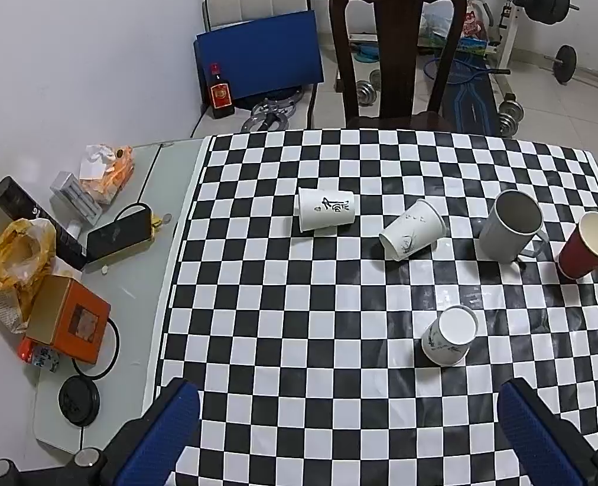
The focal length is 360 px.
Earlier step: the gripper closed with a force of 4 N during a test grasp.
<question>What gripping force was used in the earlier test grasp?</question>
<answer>The test grasp used a force of 4 N.</answer>
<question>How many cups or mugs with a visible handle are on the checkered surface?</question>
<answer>Just one</answer>
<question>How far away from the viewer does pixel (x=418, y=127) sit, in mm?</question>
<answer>1164</answer>
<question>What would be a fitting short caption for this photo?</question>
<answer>Cups scattered on a checkered tabletop</answer>
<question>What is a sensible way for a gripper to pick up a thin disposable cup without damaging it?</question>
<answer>Close the gripper gently around its sides so that the thin wall isn't crushed.</answer>
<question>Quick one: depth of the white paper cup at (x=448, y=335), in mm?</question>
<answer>405</answer>
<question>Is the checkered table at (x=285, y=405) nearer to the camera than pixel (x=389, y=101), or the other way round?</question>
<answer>checkered table at (x=285, y=405)</answer>
